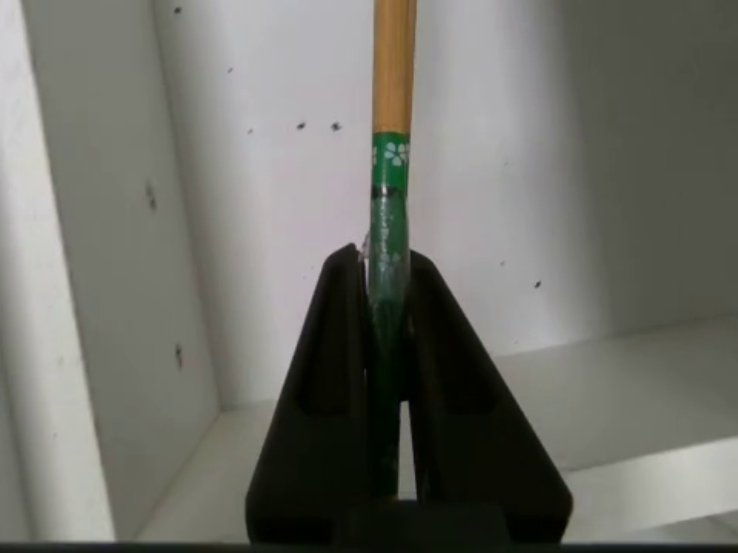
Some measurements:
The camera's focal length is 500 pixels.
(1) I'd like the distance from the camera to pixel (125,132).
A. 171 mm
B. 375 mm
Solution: A
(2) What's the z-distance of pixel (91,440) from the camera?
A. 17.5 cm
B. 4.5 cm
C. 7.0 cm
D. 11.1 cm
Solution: D
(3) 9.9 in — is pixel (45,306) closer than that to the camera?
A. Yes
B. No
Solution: A
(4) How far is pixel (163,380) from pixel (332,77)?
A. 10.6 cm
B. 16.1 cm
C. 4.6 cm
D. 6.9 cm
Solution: B
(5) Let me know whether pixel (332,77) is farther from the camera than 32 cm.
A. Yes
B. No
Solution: B
